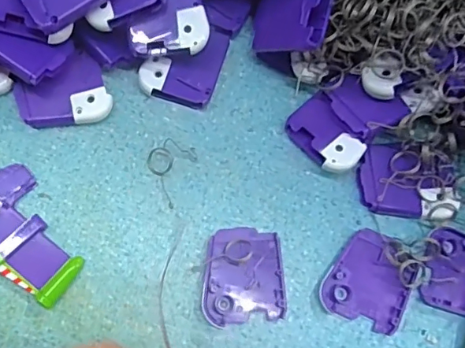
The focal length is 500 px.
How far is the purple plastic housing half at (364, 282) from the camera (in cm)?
32.3
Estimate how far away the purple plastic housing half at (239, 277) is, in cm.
32.5
